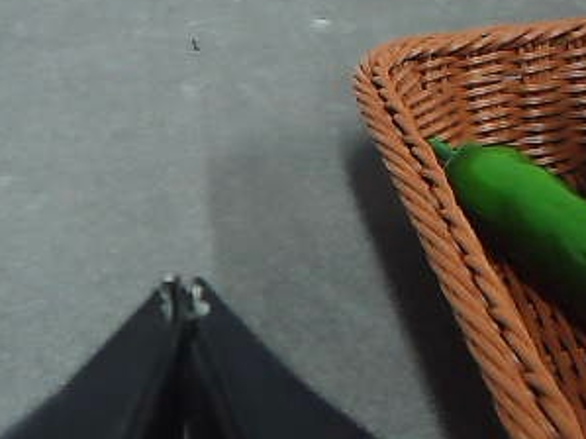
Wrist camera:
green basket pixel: green basket not visible
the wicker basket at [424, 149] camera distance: 29.8cm
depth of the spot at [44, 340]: 31.6cm
